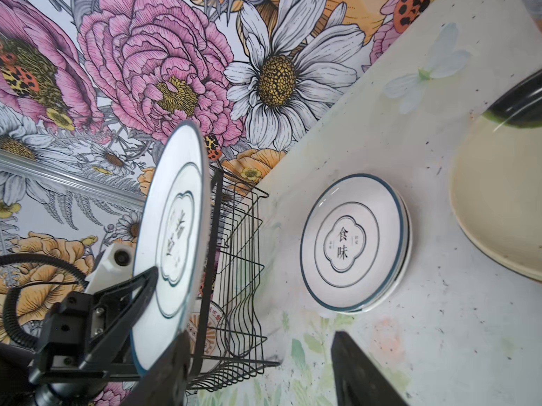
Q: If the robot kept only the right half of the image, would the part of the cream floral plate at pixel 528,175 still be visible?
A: yes
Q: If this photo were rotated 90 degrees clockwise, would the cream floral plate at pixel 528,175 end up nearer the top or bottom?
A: bottom
